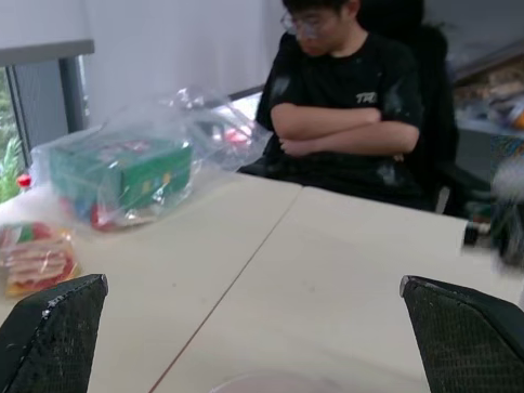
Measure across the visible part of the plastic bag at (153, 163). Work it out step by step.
Physical size ≈ 17.0 cm
Edges: (128, 107), (173, 207)
Size in pixels = sqrt((173 - 128)^2 + (207 - 107)^2) = 110 px
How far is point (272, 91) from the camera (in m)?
1.14
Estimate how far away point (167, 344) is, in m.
0.39
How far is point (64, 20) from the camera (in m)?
0.83
